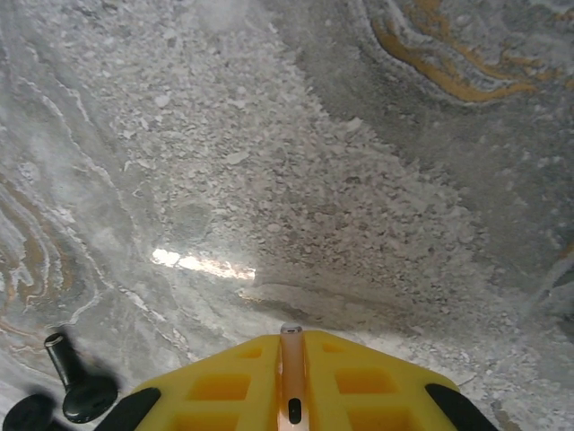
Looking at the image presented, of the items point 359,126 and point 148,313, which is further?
point 148,313

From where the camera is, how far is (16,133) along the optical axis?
97 millimetres

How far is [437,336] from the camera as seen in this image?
0.10m

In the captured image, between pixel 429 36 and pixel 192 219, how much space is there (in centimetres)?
7.2

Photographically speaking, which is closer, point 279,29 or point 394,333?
point 279,29

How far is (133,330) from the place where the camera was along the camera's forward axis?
0.12 metres

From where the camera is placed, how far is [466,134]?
7.6cm

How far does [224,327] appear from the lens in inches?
4.26

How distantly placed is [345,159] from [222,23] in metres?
0.04

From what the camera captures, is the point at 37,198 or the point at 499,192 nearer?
the point at 499,192

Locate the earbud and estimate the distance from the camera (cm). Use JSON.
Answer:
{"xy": [82, 388], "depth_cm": 12.1}

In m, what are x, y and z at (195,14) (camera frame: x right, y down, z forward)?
(-0.021, -0.045, 0.078)

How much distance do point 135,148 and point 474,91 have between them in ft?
0.27

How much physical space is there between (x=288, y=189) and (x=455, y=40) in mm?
48

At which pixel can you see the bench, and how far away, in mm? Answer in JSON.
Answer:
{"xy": [359, 180], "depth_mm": 84}

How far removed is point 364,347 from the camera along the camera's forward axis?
79 mm

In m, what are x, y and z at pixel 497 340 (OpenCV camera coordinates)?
(0.056, 0.033, 0.093)

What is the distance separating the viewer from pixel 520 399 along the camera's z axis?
0.322 feet

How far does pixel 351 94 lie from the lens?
0.08 m
